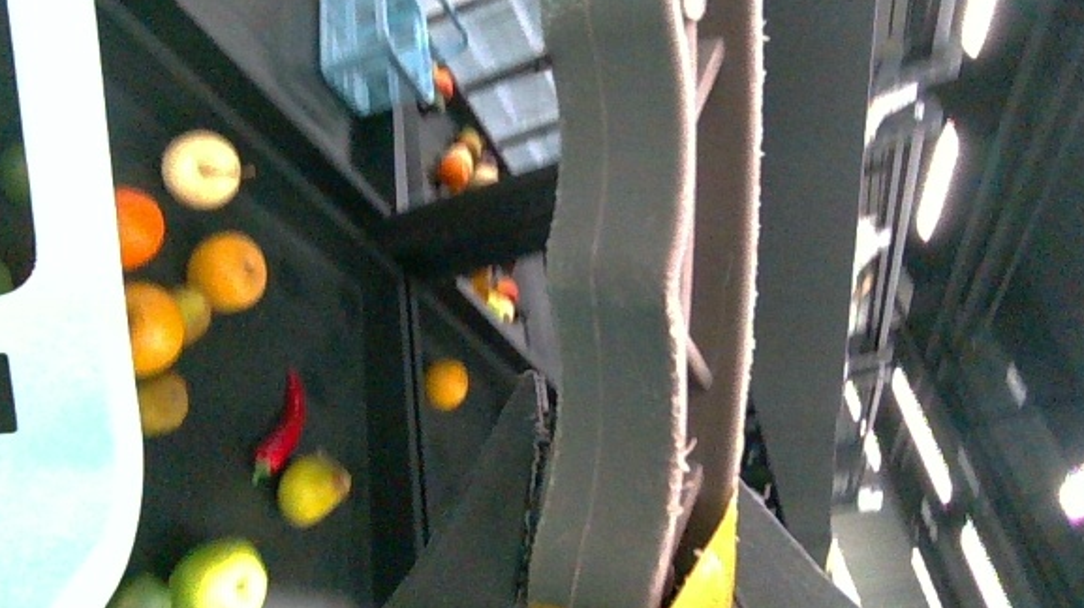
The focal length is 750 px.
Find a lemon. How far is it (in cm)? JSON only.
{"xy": [316, 485], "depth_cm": 81.9}
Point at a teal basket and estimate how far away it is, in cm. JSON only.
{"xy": [361, 72], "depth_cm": 137.0}
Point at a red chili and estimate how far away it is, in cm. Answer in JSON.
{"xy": [278, 447], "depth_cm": 82.3}
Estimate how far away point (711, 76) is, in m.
0.064
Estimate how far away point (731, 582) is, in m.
0.065
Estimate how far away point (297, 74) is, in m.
1.250
